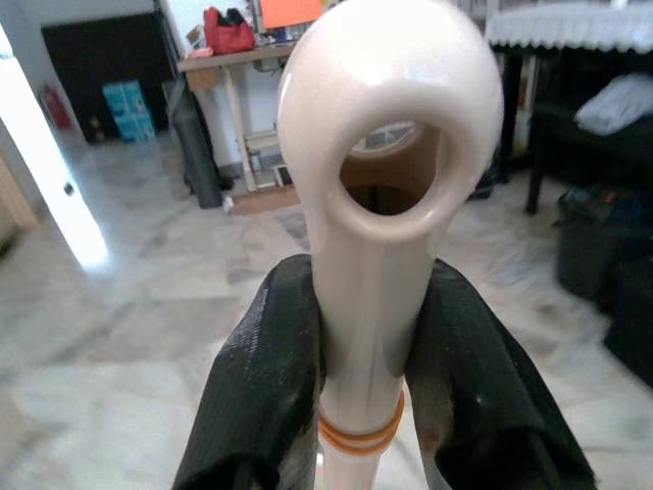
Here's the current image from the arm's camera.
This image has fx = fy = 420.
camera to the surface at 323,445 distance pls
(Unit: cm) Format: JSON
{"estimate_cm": 10.8}
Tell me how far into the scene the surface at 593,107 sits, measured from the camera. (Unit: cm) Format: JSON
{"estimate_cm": 125.9}
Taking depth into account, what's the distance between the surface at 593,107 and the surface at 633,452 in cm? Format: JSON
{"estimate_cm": 94.6}
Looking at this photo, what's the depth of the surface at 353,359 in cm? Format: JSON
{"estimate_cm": 8.2}
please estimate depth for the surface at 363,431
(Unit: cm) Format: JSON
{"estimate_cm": 10.2}
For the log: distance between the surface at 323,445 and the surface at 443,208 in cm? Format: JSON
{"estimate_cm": 7.5}
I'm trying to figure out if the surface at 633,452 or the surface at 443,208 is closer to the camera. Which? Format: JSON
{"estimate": "surface at 443,208"}
